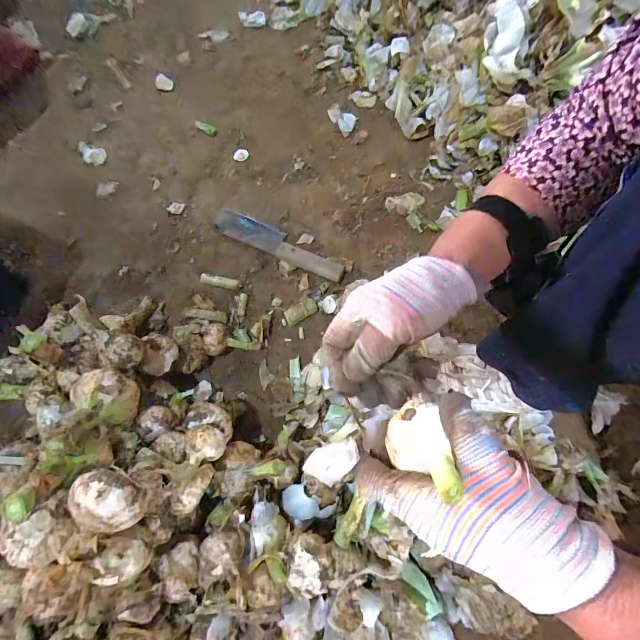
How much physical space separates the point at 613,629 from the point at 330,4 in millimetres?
1056

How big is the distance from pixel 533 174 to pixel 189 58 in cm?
73.1

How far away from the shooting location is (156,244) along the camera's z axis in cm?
61.7

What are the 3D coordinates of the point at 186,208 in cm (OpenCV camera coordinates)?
(-22.5, -18.9, 62.5)

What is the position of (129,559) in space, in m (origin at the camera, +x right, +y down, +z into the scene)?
(-0.168, 0.210, 0.325)

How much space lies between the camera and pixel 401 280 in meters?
0.296

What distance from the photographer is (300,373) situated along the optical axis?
0.539m

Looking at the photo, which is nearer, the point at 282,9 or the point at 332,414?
the point at 332,414

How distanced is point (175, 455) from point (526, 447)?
1.416ft

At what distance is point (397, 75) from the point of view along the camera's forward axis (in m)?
0.719

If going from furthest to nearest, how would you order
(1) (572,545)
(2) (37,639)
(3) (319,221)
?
(3) (319,221)
(2) (37,639)
(1) (572,545)

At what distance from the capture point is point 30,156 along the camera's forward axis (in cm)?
63.0

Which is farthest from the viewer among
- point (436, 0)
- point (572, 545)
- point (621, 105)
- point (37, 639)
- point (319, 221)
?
point (436, 0)

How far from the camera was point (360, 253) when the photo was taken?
1.995 ft

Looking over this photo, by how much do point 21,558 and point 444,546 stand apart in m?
0.337

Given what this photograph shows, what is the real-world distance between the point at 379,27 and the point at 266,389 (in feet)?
2.501

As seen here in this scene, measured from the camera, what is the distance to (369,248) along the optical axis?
2.008 feet

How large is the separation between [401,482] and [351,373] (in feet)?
0.286

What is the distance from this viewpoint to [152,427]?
0.428 m

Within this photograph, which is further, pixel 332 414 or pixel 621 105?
pixel 332 414

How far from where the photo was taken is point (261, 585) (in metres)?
0.380

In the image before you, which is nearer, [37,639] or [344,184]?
[37,639]

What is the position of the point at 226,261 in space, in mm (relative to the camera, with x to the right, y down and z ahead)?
(-155, -96, 610)
